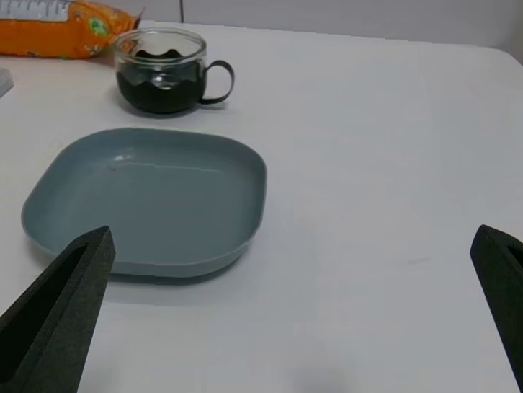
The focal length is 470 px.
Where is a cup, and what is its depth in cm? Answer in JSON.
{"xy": [175, 91], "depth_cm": 36.9}
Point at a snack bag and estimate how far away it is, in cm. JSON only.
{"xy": [50, 28], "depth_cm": 44.1}
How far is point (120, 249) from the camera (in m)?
0.26
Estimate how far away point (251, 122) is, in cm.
39.0
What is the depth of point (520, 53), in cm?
57.2
